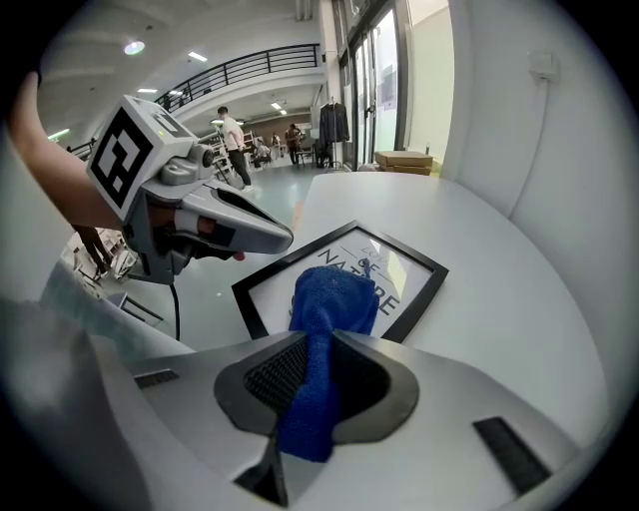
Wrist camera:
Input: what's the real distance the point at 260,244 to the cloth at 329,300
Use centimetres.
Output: around 8.0 cm
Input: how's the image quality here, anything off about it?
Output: it's bright enough to see well, but the wide lens bends everything and the corners go black.
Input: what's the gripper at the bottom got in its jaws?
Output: it's holding a blue cloth.
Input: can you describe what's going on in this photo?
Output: a gripper is holding a blue cloth over a black picture frame on a white table, and someone's arm with a second gripper-like device carrying a black and white marker reaches in from the left. behind them is a big indoor space with a few people, some hanging clothes and an upper level with a black railing.
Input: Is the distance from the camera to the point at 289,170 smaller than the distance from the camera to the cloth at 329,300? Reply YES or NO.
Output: NO
